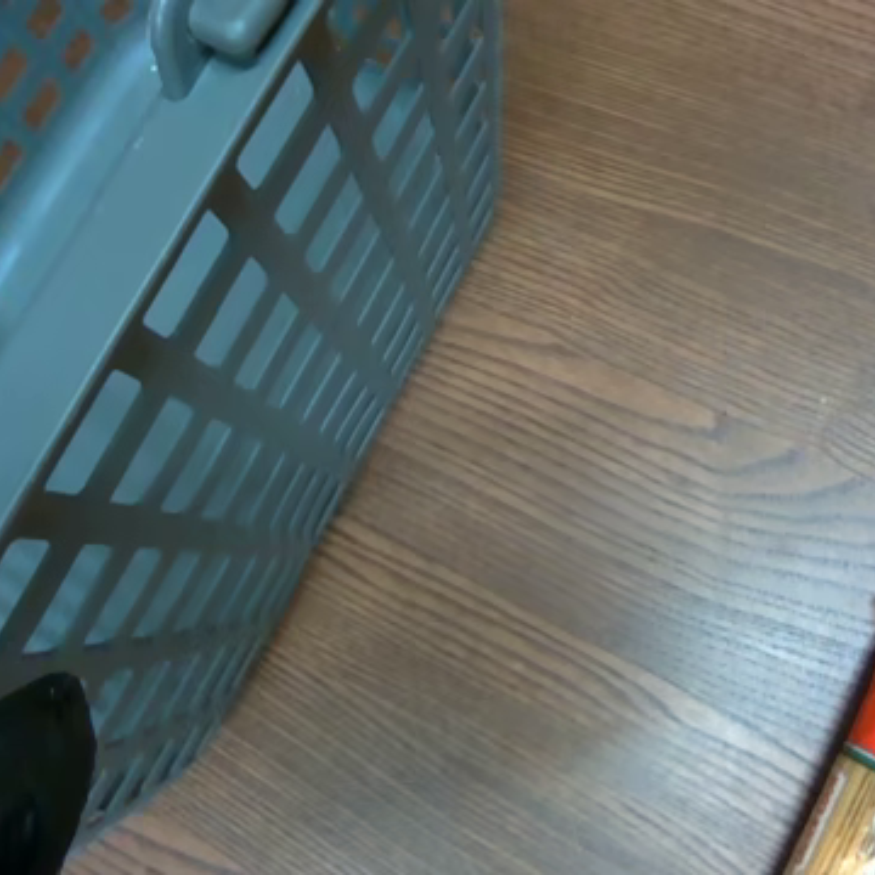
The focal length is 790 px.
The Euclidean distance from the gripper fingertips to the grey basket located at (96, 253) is 10.4 cm.
